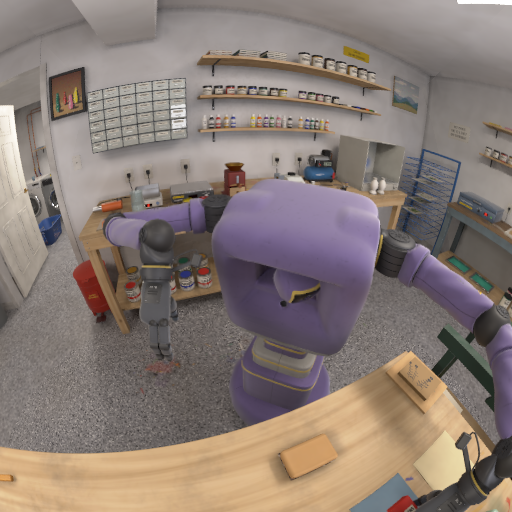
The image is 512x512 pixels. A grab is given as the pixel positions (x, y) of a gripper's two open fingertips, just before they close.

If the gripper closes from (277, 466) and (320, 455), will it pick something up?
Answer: No

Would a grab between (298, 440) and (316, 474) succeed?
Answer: Yes

